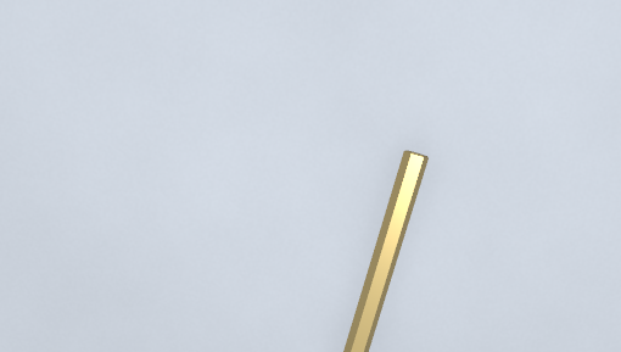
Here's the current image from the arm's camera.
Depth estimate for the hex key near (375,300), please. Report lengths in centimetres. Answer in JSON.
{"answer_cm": 12.2}
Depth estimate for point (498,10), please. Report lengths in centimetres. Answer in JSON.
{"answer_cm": 11.8}
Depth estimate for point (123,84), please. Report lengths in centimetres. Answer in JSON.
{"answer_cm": 12.6}
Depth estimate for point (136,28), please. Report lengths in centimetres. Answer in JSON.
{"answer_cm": 12.4}
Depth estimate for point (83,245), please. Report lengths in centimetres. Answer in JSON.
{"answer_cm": 13.1}
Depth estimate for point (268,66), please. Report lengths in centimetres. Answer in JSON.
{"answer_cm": 12.3}
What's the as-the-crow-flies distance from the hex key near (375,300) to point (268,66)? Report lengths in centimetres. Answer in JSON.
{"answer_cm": 5.4}
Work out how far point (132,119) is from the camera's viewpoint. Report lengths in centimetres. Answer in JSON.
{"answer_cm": 12.7}
